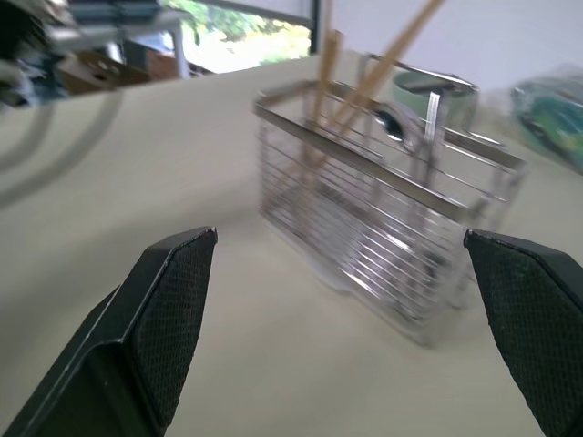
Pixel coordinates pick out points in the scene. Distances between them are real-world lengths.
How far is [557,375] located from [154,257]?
81mm

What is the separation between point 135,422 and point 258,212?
13.45 inches

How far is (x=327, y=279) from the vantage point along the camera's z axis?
328mm

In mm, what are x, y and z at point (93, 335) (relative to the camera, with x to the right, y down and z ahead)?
(-31, 19, 57)

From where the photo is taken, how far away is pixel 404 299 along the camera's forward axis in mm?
287

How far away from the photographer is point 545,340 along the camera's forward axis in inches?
2.72

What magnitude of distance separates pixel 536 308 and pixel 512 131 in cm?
56.9

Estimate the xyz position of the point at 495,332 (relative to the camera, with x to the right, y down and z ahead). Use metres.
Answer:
(0.051, 0.028, 0.087)

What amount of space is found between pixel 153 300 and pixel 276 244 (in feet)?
0.985

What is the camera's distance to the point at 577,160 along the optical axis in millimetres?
470

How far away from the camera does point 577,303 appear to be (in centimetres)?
6.3

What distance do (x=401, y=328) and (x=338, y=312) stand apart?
0.051 m

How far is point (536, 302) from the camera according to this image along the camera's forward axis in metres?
0.072

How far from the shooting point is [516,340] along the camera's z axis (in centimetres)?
7.8

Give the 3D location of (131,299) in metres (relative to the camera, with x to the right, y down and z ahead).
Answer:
(-0.027, 0.014, 0.063)

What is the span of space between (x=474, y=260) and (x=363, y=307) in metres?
0.216

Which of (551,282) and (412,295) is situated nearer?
(551,282)

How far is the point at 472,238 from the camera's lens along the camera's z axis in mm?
99

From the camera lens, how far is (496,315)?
0.282 ft

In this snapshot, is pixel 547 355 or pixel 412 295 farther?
pixel 412 295
